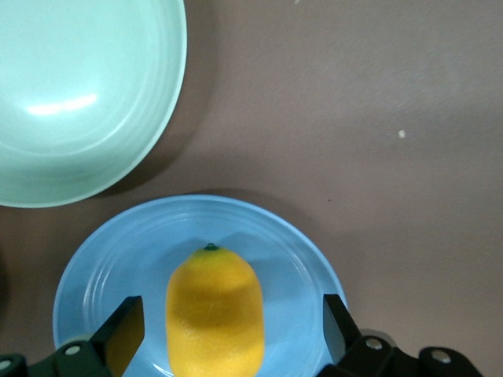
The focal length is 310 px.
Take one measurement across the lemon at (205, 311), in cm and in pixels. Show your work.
Real span ≈ 5.7 cm
Edges: (167, 311), (263, 311)
Apparent span = 263 − 167 = 96 px
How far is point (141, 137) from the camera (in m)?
0.189
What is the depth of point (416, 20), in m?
0.189
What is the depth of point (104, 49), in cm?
19.1
